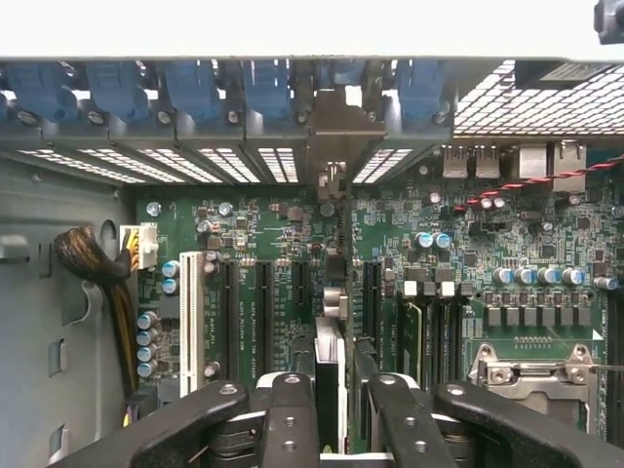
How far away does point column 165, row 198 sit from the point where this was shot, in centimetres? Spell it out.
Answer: twenty-two centimetres
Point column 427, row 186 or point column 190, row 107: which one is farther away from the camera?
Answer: point column 427, row 186
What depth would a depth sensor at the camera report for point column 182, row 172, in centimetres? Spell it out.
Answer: seventeen centimetres
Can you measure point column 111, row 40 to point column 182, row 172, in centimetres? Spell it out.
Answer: eleven centimetres
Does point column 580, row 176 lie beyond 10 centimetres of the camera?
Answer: yep
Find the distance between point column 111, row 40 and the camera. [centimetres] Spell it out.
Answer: seven centimetres
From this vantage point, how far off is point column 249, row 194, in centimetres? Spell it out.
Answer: twenty-two centimetres
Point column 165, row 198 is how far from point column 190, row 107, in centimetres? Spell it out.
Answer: thirteen centimetres
